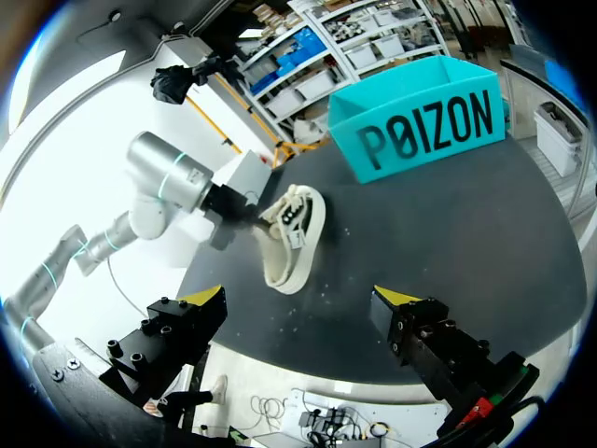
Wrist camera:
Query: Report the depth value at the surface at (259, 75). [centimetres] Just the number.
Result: 222.2
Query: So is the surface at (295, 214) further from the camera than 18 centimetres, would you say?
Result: Yes.
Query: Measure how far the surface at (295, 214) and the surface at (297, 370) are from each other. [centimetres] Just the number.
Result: 29.2
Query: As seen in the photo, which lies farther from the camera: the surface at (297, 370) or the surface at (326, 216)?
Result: surface at (326, 216)
